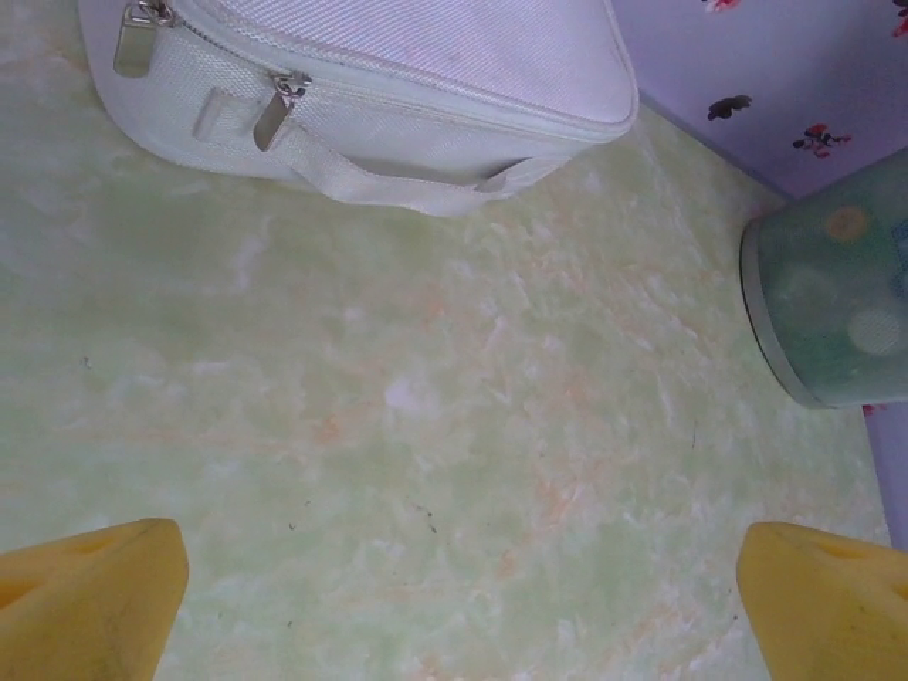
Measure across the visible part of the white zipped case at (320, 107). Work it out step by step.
True span ≈ 25.4 cm
Edge pixels: (105, 107), (637, 107)
Apparent span = 637 - 105 = 532 px
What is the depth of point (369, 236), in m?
0.295
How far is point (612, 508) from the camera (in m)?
0.354
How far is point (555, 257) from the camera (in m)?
0.381
